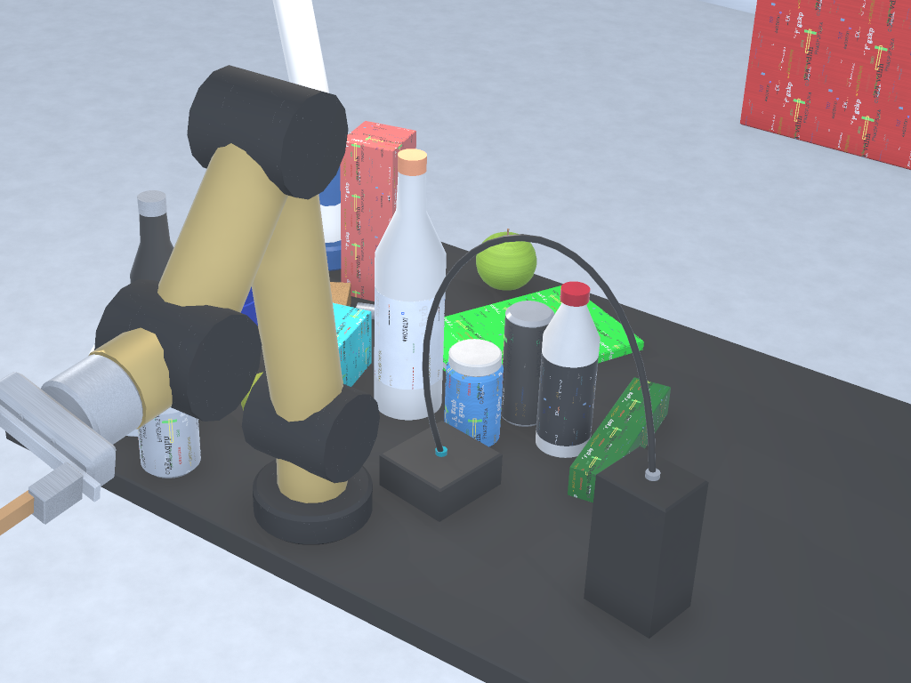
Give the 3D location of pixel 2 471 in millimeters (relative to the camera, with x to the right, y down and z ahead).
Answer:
(-778, 224, 2547)

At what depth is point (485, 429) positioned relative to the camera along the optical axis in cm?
157.2

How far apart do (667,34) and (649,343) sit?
298.6 centimetres

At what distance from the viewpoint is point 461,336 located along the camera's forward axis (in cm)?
177.3

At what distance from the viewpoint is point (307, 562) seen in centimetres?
142.3

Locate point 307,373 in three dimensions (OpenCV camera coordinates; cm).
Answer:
(-13.6, 3.0, 135.8)

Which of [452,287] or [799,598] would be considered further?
[452,287]

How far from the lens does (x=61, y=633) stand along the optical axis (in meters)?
2.21

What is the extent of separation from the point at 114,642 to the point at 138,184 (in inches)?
63.06

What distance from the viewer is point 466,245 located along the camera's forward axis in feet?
10.93

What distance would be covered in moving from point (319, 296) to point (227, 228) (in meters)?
0.15

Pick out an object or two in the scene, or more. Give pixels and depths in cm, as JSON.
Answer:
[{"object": "jar", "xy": [474, 389], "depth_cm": 154.3}, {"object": "box", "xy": [616, 436], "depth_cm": 155.8}]

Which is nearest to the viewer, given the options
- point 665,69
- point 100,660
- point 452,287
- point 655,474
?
point 655,474

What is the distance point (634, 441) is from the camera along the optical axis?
155.2 cm

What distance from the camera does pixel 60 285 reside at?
3.11 metres

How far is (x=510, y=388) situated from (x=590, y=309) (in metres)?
0.27

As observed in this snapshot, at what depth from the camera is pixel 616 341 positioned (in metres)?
1.77

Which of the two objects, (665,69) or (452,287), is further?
(665,69)
